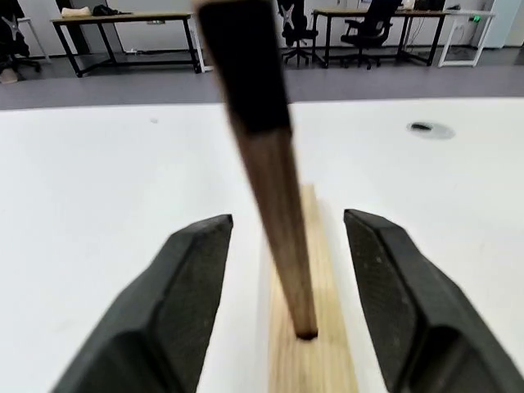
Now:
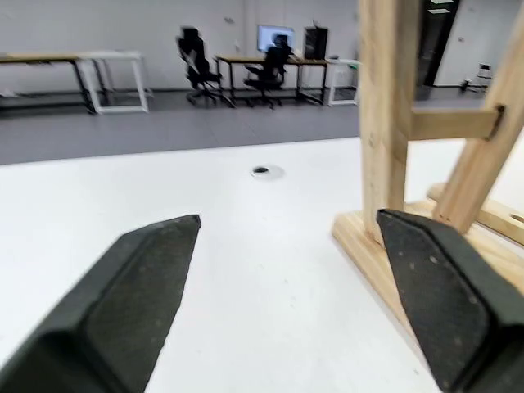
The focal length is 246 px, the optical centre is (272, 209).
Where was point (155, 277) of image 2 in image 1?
on the gripper
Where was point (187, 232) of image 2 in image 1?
on the gripper
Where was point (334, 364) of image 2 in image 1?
out of view
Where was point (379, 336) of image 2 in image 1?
out of view
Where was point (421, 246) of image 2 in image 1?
on the gripper
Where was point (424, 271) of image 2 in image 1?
on the gripper
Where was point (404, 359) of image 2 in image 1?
out of view
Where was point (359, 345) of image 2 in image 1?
out of view
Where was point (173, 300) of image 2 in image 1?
on the gripper
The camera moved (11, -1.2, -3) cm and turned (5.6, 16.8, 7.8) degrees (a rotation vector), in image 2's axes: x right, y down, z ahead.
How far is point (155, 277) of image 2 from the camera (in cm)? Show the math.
In image 1: it moves with the camera, so can't triangulate
Depth by eye ≈ 6.7 cm
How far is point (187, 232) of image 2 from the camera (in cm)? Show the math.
In image 1: it moves with the camera, so can't triangulate
Depth by eye ≈ 8.9 cm
